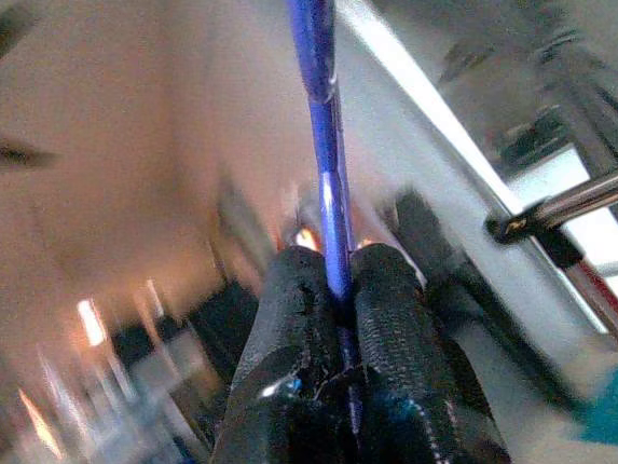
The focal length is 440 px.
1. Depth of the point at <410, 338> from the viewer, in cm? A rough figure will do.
About 6 centimetres.
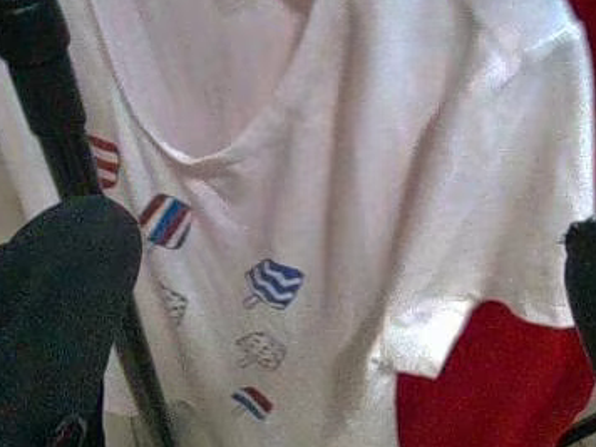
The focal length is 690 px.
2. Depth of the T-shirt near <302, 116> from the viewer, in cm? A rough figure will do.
About 36 centimetres.
